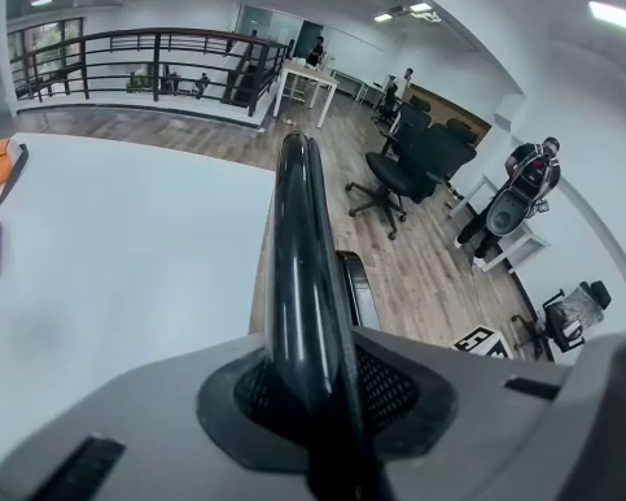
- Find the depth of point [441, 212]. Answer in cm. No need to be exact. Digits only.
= 239
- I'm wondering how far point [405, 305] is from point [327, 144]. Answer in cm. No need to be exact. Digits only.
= 223
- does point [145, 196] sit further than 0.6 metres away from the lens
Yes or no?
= No
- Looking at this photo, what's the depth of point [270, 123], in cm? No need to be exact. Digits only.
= 233
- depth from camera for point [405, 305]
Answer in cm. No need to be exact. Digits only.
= 128
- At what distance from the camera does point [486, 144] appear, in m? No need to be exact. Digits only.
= 2.40
